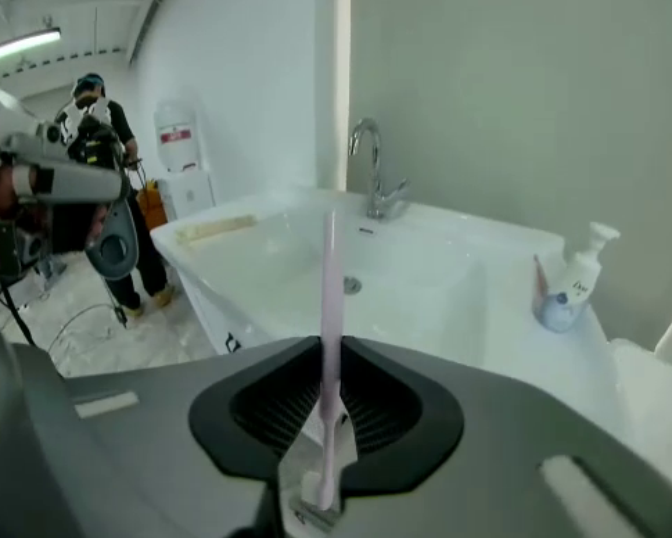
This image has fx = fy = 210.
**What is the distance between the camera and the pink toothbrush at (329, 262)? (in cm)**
11.1 cm

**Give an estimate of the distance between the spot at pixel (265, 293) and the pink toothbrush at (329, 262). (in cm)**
47.4 cm

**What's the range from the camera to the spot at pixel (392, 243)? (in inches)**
21.1 in

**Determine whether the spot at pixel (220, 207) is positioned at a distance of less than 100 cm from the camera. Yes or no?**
Yes

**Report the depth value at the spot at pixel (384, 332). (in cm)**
44.9 cm

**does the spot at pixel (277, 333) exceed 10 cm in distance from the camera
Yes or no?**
Yes

